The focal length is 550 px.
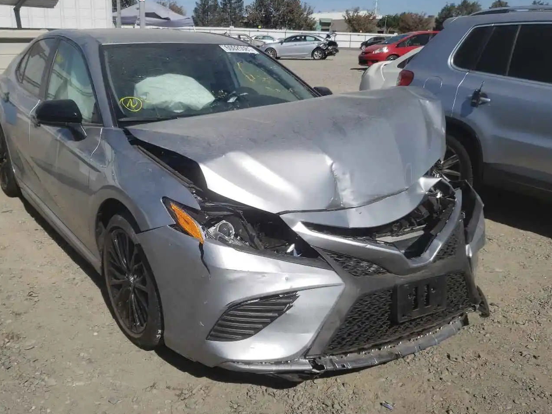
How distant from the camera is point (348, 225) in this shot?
2.38 metres

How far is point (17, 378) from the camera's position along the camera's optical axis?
270 cm

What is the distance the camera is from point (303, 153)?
2527 mm

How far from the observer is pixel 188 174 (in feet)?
8.43

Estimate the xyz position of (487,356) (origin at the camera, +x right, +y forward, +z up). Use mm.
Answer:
(1133, 2992, -801)

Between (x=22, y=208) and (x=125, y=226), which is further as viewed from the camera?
(x=22, y=208)

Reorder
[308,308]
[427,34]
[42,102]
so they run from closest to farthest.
1. [308,308]
2. [42,102]
3. [427,34]

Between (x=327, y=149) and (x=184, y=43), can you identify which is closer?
(x=327, y=149)

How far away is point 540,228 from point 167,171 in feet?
12.0

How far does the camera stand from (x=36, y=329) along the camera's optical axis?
10.2 ft

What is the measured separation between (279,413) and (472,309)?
1.10m

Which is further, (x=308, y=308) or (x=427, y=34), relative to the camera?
(x=427, y=34)

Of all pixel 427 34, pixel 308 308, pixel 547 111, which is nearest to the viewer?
pixel 308 308

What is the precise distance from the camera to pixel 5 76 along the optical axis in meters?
4.95

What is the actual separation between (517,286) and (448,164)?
4.74 ft

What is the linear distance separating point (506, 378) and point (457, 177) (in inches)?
95.8

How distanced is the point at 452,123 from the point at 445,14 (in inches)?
2832

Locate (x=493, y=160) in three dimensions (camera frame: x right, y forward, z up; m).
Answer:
(1.85, 4.74, 0.40)

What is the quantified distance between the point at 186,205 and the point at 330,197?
2.10ft

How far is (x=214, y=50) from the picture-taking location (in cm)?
389

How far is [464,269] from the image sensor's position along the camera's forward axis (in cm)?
269

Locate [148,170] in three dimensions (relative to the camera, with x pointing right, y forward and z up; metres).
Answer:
(-0.62, 2.63, 0.18)

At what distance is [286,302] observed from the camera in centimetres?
228
